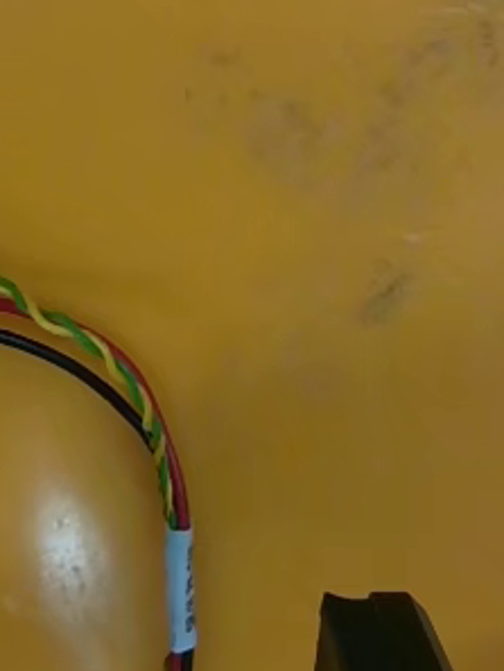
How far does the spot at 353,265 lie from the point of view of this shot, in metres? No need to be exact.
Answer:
0.13 m
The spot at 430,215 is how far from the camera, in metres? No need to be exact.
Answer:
0.13 m
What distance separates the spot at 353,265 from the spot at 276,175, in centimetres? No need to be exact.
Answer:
2 cm
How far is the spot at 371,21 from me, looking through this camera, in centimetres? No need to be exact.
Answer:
11 cm
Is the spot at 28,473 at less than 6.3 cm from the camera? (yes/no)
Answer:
No
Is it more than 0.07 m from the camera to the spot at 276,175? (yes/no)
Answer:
Yes
